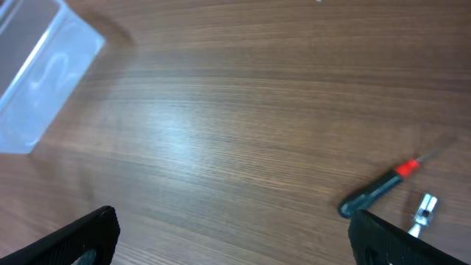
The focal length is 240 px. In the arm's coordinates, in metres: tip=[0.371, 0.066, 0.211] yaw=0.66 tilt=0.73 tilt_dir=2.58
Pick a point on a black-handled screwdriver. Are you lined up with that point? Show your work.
Black-handled screwdriver: at (360, 199)
Spot straight below the gripper: (287, 200)
Offset right in the picture ≈ 0.082 m
Offset up in the picture ≈ 0.003 m
Picture right, in the arm's axes = (cos(yaw), sin(yaw)) = (cos(0.66), sin(0.66)) = (0.790, 0.613)
Picture up, in the arm's axes = (-sin(yaw), cos(yaw)) = (-0.613, 0.790)
Move = offset right × picture right + offset up × picture up = 0.082 × (0.790, 0.613) + 0.003 × (-0.613, 0.790) = (0.063, 0.053) m
New position = tip + move = (0.371, 0.066) + (0.063, 0.053) = (0.434, 0.119) m
Distance to move = √(0.063² + 0.053²) = 0.082 m
Lined up (within 0.02 m)? 0.082 ≥ 0.02, so no
